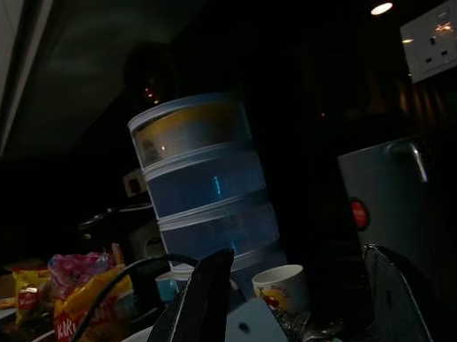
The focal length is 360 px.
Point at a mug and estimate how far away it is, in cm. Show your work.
Pixel: (281, 286)
Opposite edges: (257, 295), (305, 285)
Span in the image = √((305 - 257)² + (295 - 285)²) = 49 px
True span ≈ 7.7 cm
Depth = focal length × true span / span in the image = 360 × 7.7 / 49 = 56.6 cm
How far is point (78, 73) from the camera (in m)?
0.875
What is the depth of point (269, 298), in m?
0.541
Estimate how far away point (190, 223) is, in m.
0.646
